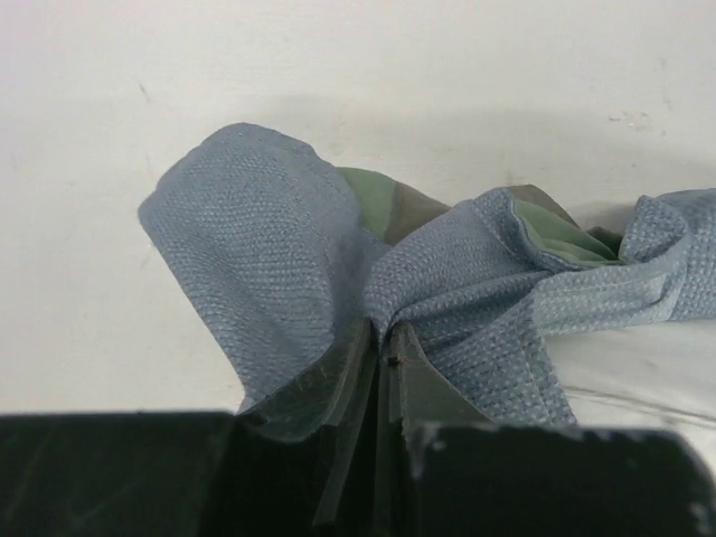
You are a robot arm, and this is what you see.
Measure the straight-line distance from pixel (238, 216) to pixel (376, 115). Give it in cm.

22.8 cm

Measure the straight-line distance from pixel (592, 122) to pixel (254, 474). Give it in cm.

42.7 cm

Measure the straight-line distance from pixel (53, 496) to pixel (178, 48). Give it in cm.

41.3 cm

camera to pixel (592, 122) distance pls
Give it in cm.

39.1 cm

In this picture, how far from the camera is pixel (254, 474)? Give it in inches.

1.7 in

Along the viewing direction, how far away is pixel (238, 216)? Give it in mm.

191 mm

